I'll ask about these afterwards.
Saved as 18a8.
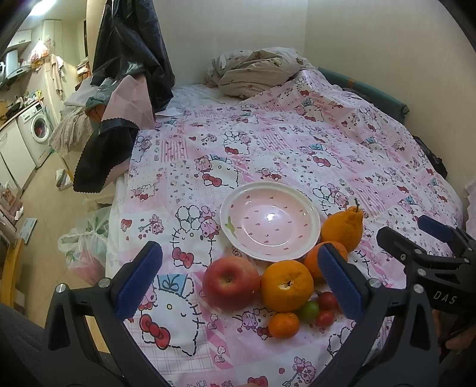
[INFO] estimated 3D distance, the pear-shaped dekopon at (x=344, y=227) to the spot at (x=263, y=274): 0.160 m
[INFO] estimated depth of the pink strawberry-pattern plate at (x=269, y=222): 0.371 m
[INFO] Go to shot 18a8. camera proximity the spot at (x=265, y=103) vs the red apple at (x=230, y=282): The red apple at (x=230, y=282)
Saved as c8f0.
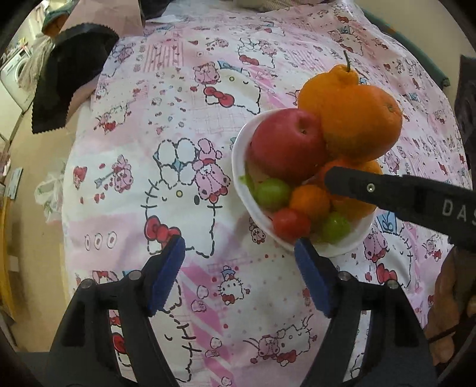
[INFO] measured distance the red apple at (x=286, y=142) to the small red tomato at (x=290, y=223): 0.073 m
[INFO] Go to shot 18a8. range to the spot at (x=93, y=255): 0.502 m
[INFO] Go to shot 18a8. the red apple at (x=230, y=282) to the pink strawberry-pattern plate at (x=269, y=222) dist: 0.182 m
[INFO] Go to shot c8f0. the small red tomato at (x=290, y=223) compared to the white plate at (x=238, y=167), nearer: The small red tomato
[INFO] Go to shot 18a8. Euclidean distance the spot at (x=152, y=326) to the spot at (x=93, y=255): 0.534 m
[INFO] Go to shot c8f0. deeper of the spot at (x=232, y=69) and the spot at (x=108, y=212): The spot at (x=232, y=69)
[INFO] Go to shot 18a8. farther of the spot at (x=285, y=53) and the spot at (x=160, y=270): The spot at (x=285, y=53)
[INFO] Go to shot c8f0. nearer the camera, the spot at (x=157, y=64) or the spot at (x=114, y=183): The spot at (x=114, y=183)
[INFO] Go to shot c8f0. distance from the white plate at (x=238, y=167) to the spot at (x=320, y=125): 0.097 m
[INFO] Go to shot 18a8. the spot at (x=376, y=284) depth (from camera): 0.060 m
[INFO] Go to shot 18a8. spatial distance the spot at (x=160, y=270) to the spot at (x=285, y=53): 1.102 m
